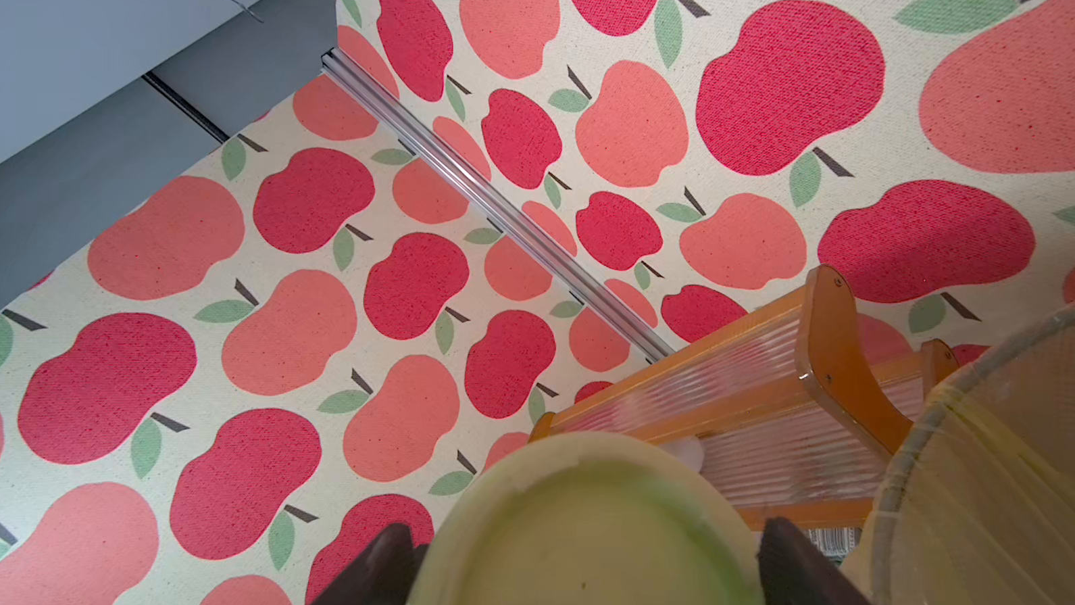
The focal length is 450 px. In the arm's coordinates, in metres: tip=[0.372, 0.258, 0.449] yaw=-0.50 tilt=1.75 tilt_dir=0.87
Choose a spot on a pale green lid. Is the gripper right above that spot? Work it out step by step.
Pale green lid: at (588, 592)
Going straight down, the gripper lands at: (583, 548)
Error right in the image ≈ -0.003 m
Error up in the image ≈ -0.005 m
Image right, in the arm's axes = (cos(yaw), sin(yaw)) = (cos(-0.50), sin(-0.50)) = (0.878, -0.479)
Image up, in the arm's axes = (-sin(yaw), cos(yaw)) = (0.479, 0.878)
Move = error right × image right + error up × image up = -0.003 × (0.878, -0.479) + (-0.005) × (0.479, 0.878) = (-0.005, -0.003) m
Goal = tip + move = (0.372, 0.258) + (-0.005, -0.003) = (0.367, 0.255) m
Length of the move = √((-0.005)² + (-0.003)²) = 0.006 m
Lined up (within 0.02 m)? 0.006 < 0.02, so yes
